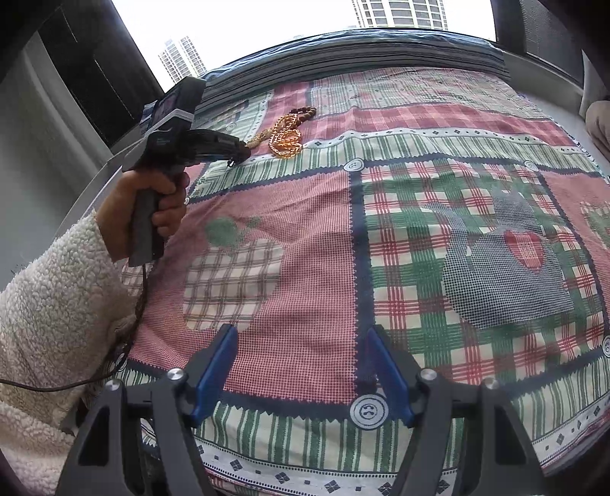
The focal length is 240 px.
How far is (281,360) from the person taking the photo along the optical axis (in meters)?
0.154

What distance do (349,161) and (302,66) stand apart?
1.465ft

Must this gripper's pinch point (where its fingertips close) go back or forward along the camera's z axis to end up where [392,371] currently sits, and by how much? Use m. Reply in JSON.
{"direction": "back", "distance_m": 0.049}

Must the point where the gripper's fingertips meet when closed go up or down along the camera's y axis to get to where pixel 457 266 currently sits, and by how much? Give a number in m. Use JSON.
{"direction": "up", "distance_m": 0.034}

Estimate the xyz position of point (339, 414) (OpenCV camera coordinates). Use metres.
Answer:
(0.023, 0.093, 0.120)

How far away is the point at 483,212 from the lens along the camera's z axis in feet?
0.533

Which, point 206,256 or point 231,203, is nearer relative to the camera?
point 206,256

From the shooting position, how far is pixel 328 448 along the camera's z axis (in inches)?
4.32

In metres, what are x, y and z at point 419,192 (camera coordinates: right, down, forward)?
(0.113, -0.068, 0.196)

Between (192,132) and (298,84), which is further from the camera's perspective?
(298,84)

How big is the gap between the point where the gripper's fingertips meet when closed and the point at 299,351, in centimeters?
3.6

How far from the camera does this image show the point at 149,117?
1.894 feet

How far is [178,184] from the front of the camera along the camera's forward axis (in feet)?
0.718

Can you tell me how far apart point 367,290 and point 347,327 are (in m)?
0.031

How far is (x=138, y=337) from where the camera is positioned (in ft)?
0.656

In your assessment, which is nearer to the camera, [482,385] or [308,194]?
[482,385]

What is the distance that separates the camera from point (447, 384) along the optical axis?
0.063m

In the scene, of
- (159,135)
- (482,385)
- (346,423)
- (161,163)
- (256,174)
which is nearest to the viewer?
(482,385)

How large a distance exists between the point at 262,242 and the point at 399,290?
5.12 inches

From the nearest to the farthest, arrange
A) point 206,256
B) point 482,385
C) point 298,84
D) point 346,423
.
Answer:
1. point 482,385
2. point 346,423
3. point 206,256
4. point 298,84

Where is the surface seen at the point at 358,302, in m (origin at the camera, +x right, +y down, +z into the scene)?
(0.040, 0.028, 0.160)

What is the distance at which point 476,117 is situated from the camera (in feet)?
0.770

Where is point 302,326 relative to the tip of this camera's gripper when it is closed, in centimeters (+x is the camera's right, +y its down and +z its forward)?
(-0.1, 0.9, 3.6)

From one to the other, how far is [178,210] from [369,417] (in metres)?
0.255

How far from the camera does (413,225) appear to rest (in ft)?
0.567

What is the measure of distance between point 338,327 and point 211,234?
0.581ft

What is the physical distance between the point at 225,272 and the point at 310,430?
0.502ft
